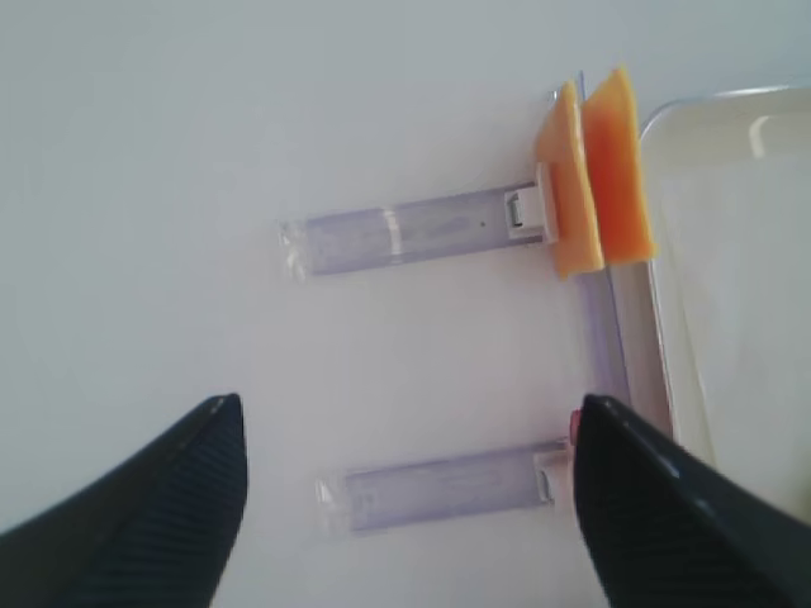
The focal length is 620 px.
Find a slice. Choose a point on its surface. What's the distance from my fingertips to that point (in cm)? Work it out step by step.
Where the fingertips would meet: at (412, 419), depth ≈ 12.1 cm
Slice: at (610, 110), depth ≈ 27.8 cm
Forward = object depth − fingertip depth = 27.8 − 12.1 = 15.7 cm
Right of the fingertips ≈ 8.9 cm
Down from the fingertips ≈ -10.2 cm
Straight-line distance = √(forward² + right² + down²) = √(15.7² + 8.9² + (-10.2)²) = 20.7 cm
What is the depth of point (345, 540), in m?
0.365
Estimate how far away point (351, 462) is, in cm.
36.5
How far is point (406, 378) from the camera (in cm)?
36.5
